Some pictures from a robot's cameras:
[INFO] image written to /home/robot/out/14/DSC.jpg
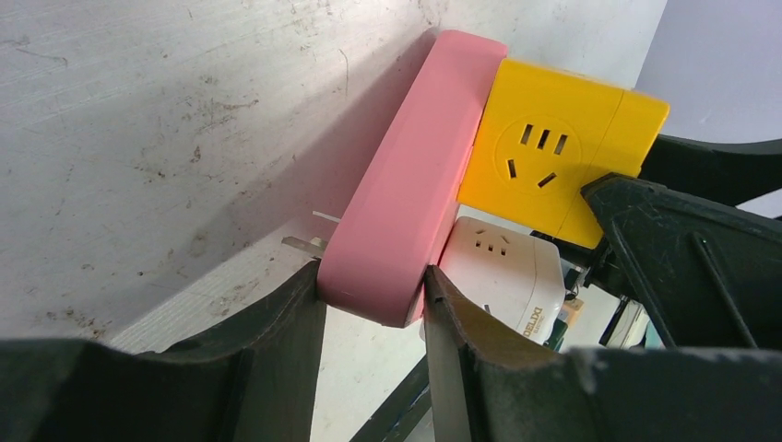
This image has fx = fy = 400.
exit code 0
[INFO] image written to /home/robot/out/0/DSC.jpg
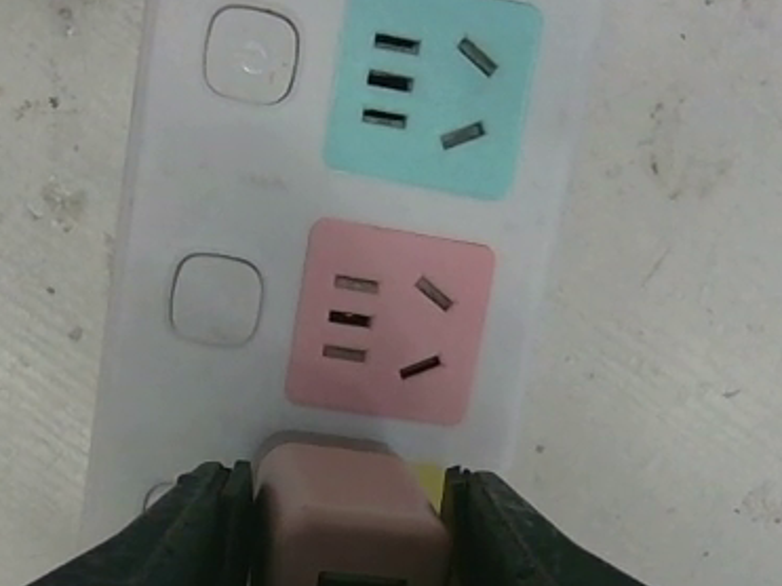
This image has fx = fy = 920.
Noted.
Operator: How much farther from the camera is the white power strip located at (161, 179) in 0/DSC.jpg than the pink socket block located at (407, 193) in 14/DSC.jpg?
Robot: 23 millimetres
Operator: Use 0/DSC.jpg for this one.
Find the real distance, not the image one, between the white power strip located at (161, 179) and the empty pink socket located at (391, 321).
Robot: 47 millimetres
